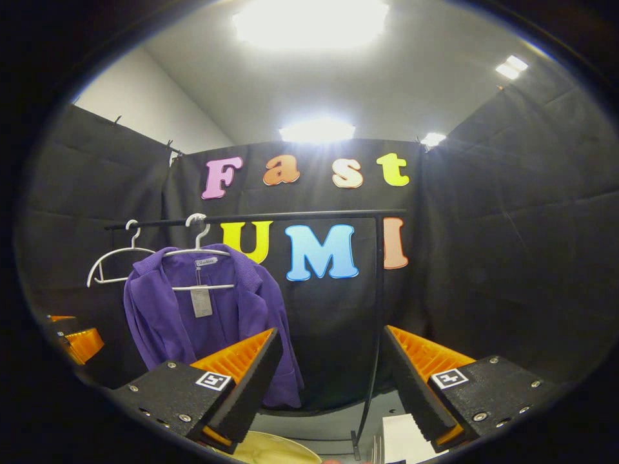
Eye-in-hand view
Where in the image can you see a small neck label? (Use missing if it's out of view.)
<205, 261>
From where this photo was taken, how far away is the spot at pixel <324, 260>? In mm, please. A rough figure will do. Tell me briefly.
About 1027 mm.
